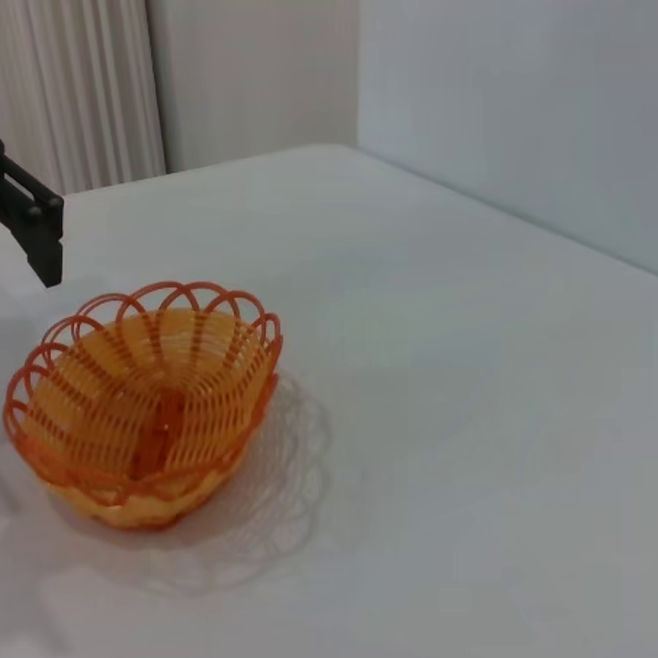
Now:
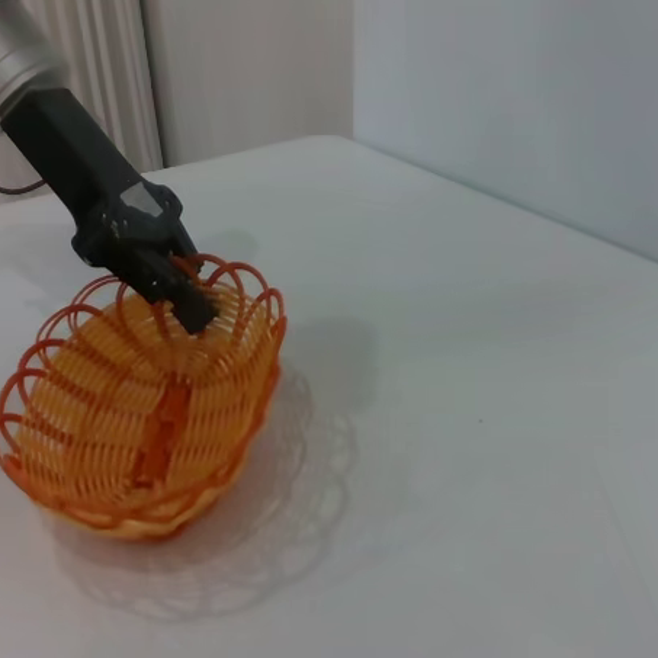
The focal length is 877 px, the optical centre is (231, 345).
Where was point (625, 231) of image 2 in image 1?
[618, 240]
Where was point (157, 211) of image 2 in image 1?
moved
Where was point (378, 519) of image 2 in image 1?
[372, 506]
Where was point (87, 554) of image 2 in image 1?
[90, 534]
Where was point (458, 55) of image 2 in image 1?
[459, 66]
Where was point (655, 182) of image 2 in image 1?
[649, 192]
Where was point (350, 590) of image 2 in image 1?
[344, 572]
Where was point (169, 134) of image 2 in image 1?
[171, 140]
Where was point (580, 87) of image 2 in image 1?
[577, 99]
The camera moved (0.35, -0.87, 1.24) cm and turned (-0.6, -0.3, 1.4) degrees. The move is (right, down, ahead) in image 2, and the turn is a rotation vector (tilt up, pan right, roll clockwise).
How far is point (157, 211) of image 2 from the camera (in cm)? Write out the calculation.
In image 1: it moved, so can't triangulate
Estimated depth: about 43.7 cm
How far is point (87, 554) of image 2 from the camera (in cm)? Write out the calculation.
In image 1: (90, 534)
Lens distortion: small
Corrected for the turn = (90, 534) rotated by (0.6, 0.3, -1.4) degrees = (100, 528)
Shift in y = 528 - 554 = -26 px
Pixels from centre = 528 - 345 = 183 px
Depth = (focal length * move down - pixels from centre * move ahead) / shift = (877 * (-0.87) - 183 * 1.24) / (-26) = (-762.99 - 226.92) / (-26) = -989.91 / (-26) = 38.1 cm
